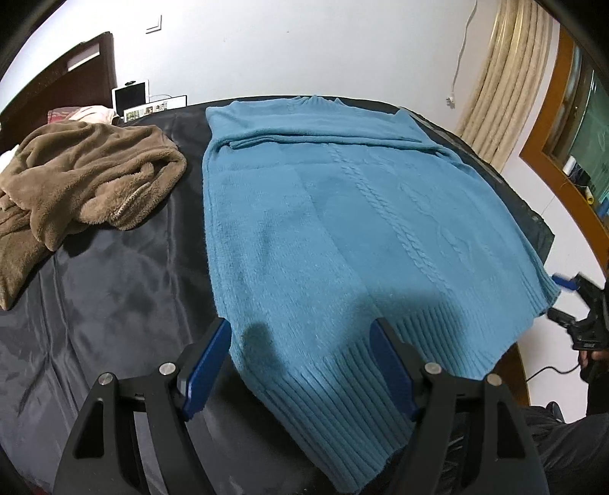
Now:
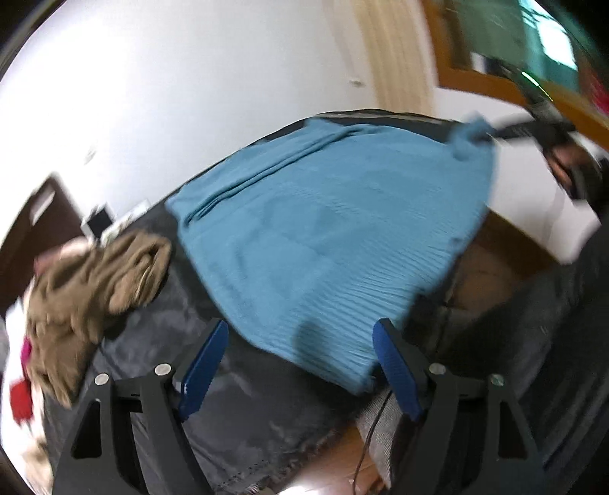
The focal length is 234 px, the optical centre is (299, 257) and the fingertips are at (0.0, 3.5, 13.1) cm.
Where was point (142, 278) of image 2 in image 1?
[133, 194]
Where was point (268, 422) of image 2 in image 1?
[229, 477]
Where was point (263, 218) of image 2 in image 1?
[313, 197]
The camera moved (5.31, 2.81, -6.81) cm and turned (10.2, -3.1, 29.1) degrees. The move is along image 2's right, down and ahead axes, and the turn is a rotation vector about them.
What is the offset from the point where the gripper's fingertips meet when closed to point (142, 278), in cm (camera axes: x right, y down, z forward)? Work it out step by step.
In image 1: (133, 194)
Lens distortion: significant, but it mostly cancels in the depth
With the camera's turn undone = (133, 194) rotated by (-10.2, 3.1, -29.1) degrees = (152, 318)
Disparity in y = 318 - 278 = 40 px
Pixels from centre = 318 - 257 = 61 px
Depth = (focal length × move down - pixels from centre × move ahead) / disparity = (234 × 2.81 - 61 × (-6.81)) / 40 = (657.54 - (-415.41)) / 40 = 1072.95 / 40 = 26.8 cm
Right of the camera ≈ -21.6 cm
Down from the camera ≈ 2.8 cm
Offset = (right, down, depth) - fingertips = (-21.6, 2.8, 26.8) - (0.0, 3.5, 13.1) = (-21.6, -0.7, 13.7) cm
Between the fingers? no
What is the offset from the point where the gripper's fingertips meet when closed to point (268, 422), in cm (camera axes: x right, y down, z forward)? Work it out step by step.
In image 1: (229, 477)
Lens distortion: too large to triangulate
Depth ≈ 12.8 cm
Right of the camera ≈ -2.1 cm
Down from the camera ≈ 11.1 cm
Offset = (right, down, depth) - fingertips = (-2.1, 11.1, 12.8) - (0.0, 3.5, 13.1) = (-2.1, 7.6, -0.3) cm
Between the fingers? no
